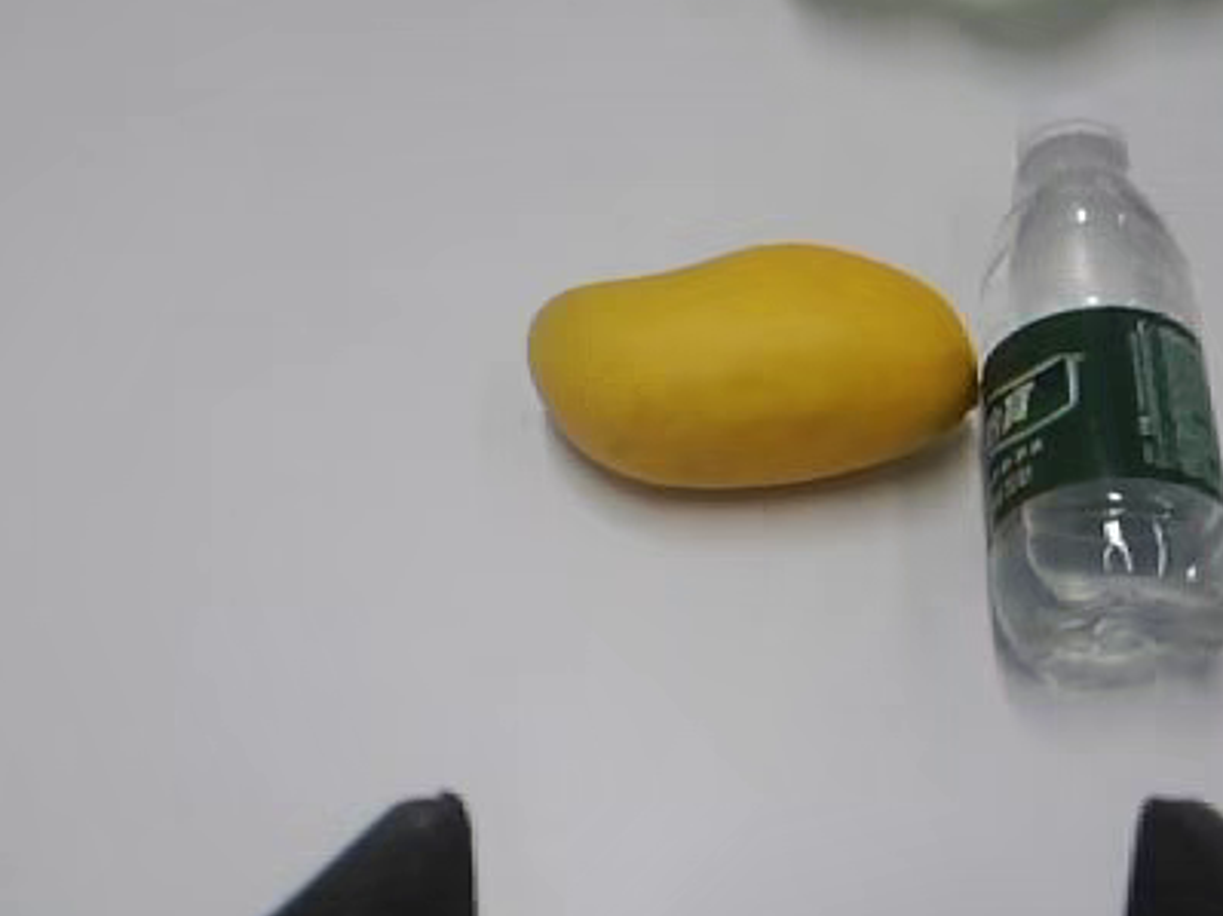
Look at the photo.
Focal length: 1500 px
the mango - width = 2.5 in
the bottle at x=1114, y=543 real width = 2.1 in
larger in reality the mango or the bottle at x=1114, y=543 = the bottle
depth to the mango = 15.0 in
